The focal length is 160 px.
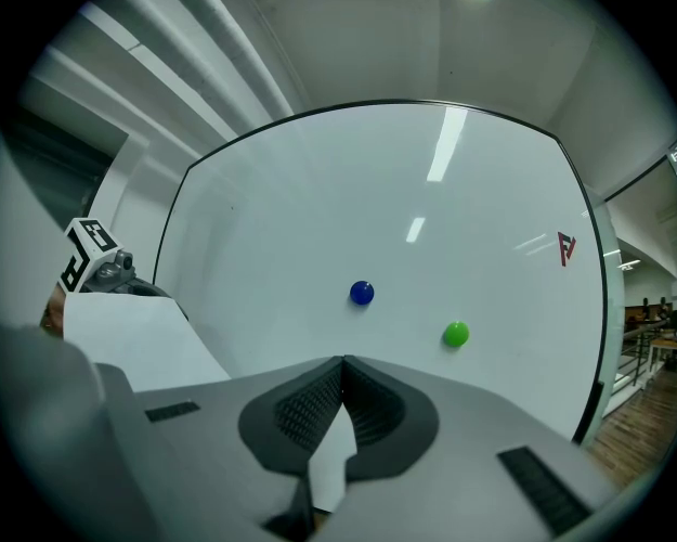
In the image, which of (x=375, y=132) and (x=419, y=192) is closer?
(x=419, y=192)

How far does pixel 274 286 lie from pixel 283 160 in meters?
0.253

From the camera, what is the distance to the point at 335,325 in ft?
0.671

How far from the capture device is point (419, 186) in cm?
20.6

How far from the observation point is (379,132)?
243mm

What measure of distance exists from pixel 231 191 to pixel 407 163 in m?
0.369

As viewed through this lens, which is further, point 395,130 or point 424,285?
point 395,130

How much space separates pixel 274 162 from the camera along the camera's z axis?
0.969 feet

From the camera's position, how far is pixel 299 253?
0.237 m

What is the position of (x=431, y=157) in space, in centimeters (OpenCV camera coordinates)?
(14.7, -18.1, 20.9)

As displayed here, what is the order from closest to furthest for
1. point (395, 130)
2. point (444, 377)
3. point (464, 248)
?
point (444, 377)
point (464, 248)
point (395, 130)

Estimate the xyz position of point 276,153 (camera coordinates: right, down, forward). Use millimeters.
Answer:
(-135, -256, 300)

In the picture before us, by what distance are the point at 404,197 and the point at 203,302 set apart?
1.377 ft

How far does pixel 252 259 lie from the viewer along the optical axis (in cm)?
26.0

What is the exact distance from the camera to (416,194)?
0.675ft

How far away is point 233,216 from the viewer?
0.976ft

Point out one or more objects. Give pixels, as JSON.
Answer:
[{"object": "sheet", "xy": [133, 331]}]

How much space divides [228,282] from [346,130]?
367 millimetres
